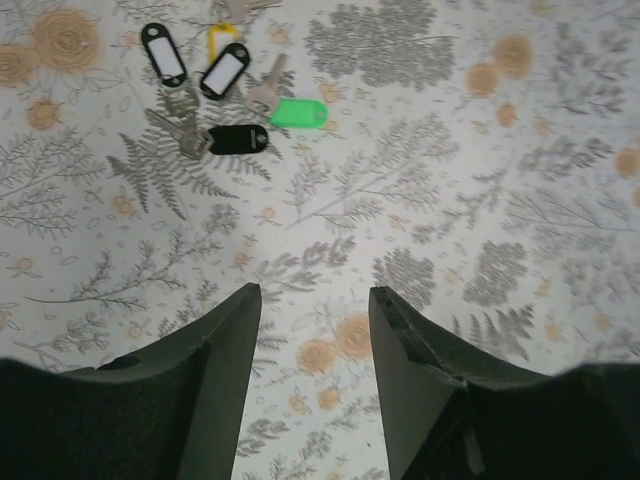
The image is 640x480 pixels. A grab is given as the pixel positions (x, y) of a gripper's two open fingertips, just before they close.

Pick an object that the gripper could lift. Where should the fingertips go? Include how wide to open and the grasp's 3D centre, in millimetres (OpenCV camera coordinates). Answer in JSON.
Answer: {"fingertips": [[239, 115], [253, 165]], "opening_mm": 40, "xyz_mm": [-59, -81, 300]}

